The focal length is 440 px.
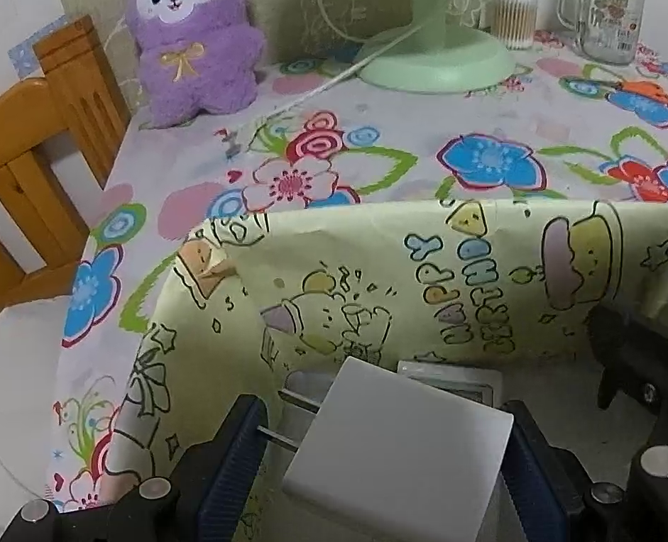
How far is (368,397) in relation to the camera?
0.328 feet

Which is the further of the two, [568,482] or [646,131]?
[646,131]

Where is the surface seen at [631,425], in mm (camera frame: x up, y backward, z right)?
(-67, -150, 129)

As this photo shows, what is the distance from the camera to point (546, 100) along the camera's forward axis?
0.351 m

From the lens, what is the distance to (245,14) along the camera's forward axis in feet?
1.247

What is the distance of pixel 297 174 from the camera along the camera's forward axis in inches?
12.61

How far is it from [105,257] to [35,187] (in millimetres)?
323

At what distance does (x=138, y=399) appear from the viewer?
10.0cm

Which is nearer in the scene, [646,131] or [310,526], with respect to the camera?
[310,526]

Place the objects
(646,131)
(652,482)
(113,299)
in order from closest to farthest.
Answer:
(652,482) → (113,299) → (646,131)

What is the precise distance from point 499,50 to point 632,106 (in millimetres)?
151

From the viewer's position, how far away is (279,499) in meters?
0.159

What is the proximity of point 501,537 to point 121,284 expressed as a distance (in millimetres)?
266

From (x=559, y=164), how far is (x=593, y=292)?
0.605 ft

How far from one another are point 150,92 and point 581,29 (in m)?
0.488

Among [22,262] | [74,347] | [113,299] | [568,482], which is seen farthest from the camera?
[22,262]

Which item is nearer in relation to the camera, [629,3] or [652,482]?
[652,482]

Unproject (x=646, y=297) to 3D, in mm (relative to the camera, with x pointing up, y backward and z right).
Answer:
(-9, -135, 118)

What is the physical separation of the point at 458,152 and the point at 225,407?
0.254 meters

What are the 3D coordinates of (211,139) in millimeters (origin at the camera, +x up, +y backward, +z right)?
(122, -383, -116)

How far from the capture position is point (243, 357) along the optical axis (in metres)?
0.151

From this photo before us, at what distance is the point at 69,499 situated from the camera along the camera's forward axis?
6.88 inches

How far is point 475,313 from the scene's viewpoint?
0.494 ft
